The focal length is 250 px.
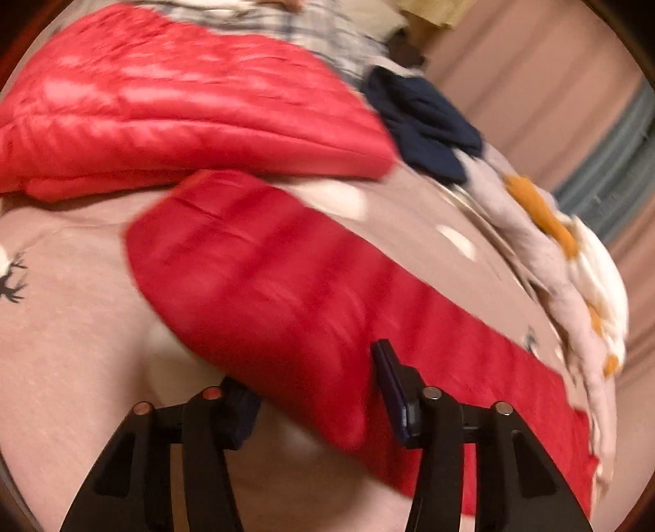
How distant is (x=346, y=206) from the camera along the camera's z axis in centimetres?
21.8

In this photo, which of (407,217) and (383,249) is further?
(407,217)

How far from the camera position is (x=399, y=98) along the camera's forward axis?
1.228 feet

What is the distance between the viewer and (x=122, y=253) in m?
0.110

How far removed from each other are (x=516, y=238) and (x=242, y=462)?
53.6 centimetres

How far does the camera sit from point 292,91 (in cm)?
15.2

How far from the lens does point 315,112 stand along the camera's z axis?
16.2 centimetres

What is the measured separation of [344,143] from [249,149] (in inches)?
3.22

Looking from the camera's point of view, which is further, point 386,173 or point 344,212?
point 386,173

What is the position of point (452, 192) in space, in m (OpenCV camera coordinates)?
(0.212, -0.150, 0.375)

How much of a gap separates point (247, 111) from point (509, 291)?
388mm

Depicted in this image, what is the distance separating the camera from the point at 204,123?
0.114 m

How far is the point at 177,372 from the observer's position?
9.9 centimetres

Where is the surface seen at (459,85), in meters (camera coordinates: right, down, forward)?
(0.652, -0.969, 0.839)

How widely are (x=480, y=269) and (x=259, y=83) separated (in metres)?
0.322

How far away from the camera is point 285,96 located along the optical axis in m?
0.147

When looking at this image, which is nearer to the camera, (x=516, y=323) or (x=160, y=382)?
(x=160, y=382)

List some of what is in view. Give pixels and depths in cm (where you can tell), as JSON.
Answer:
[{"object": "red jacket", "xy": [287, 287]}, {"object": "navy cloth", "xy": [426, 123], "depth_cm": 38.6}, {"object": "bed", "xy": [74, 348]}]
